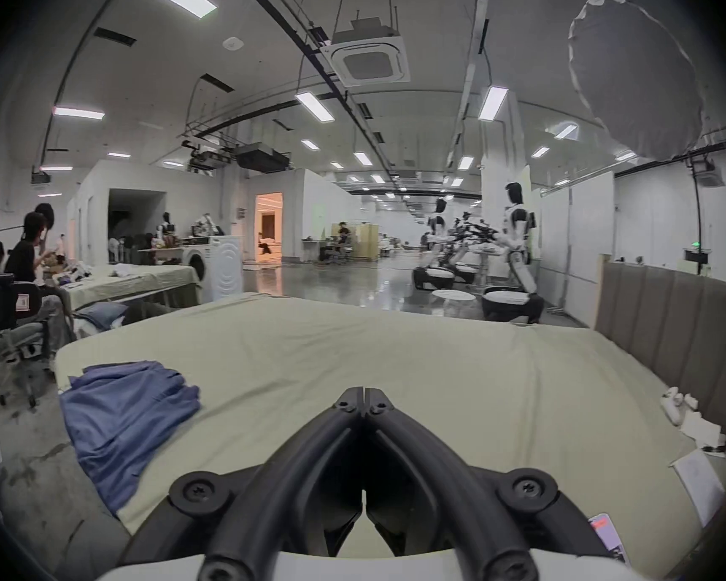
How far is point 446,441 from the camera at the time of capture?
0.339 m

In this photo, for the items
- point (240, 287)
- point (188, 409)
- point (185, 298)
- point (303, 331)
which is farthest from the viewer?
point (240, 287)

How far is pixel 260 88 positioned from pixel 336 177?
441.1 centimetres

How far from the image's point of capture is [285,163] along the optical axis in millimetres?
6904

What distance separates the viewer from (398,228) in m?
8.153

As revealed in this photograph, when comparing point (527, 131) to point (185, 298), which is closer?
point (185, 298)

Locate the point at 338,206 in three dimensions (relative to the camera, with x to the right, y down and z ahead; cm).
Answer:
(-89.9, -305.4, 833.2)

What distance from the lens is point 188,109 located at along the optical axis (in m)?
4.576

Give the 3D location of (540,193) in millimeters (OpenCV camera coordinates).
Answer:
(3145, -1726, 3282)

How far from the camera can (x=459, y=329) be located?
2.975 feet

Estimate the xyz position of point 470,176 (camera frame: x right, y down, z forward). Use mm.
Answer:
(3957, -4165, 7607)

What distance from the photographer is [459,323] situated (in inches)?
38.62

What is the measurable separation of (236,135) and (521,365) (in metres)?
8.913

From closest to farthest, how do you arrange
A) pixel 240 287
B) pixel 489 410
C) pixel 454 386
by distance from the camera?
pixel 489 410 < pixel 454 386 < pixel 240 287

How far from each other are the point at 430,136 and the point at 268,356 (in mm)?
9096

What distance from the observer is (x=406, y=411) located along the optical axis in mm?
422

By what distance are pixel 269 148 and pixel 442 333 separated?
7.403 meters

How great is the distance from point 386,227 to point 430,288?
4.842m

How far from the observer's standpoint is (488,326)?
0.938 meters

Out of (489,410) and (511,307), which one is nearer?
(489,410)

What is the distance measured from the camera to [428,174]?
8.151 meters

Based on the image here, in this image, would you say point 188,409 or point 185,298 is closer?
point 188,409

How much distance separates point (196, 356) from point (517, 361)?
3.077ft
